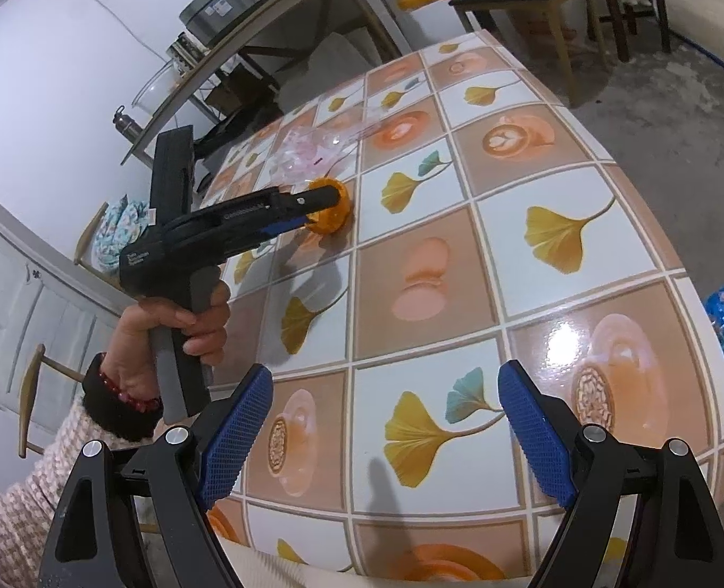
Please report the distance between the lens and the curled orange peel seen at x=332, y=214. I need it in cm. 28.1
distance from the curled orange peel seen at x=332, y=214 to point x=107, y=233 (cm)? 167.2
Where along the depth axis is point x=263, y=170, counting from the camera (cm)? 49.9
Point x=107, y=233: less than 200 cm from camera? Yes
